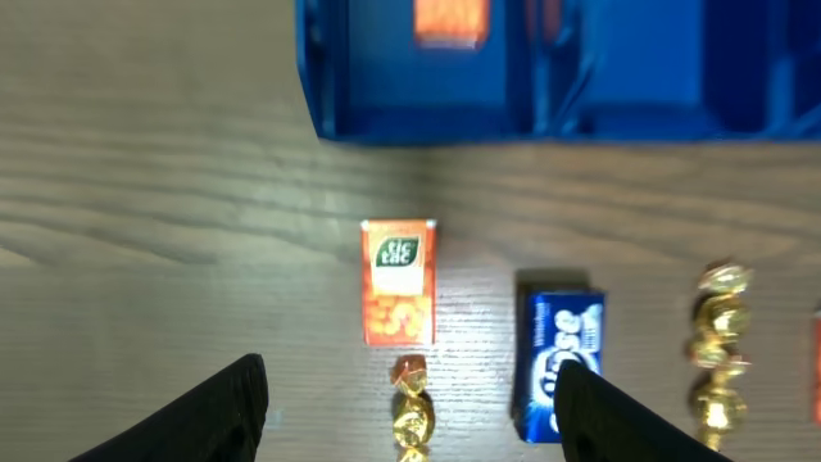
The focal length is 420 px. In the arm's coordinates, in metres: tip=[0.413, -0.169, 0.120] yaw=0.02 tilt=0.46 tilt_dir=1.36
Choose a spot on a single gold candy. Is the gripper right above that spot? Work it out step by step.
Single gold candy: pixel (411, 413)
Where the gripper would land: (391, 298)
Error right in the picture ≈ 0.011 m
Error up in the picture ≈ -0.060 m
Picture right, in the arm's axes = (cos(yaw), sin(yaw)) = (cos(0.02), sin(0.02)) = (1.000, 0.020)
Picture up, in the arm's axes = (-sin(yaw), cos(yaw)) = (-0.020, 1.000)
Move = error right × picture right + error up × picture up = 0.011 × (1.000, 0.020) + (-0.060) × (-0.020, 1.000) = (0.012, -0.060) m
Target = tip + move = (0.413, -0.169) + (0.012, -0.060) = (0.425, -0.229) m
Distance to move = √(0.012² + (-0.060)²) = 0.061 m
Lined up (within 0.02 m)? 0.061 ≥ 0.02, so no
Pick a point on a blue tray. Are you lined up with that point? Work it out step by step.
Blue tray: pixel (513, 122)
Where the gripper would land: (391, 298)
Error right in the picture ≈ 0.057 m
Error up in the picture ≈ 0.087 m
Picture right, in the arm's axes = (cos(yaw), sin(yaw)) = (cos(0.02), sin(0.02)) = (1.000, 0.020)
Picture up, in the arm's axes = (-sin(yaw), cos(yaw)) = (-0.020, 1.000)
Move = error right × picture right + error up × picture up = 0.057 × (1.000, 0.020) + 0.087 × (-0.020, 1.000) = (0.055, 0.088) m
Target = tip + move = (0.413, -0.169) + (0.055, 0.088) = (0.468, -0.081) m
Distance to move = √(0.055² + 0.088²) = 0.104 m
Lined up (within 0.02 m)? 0.104 ≥ 0.02, so no
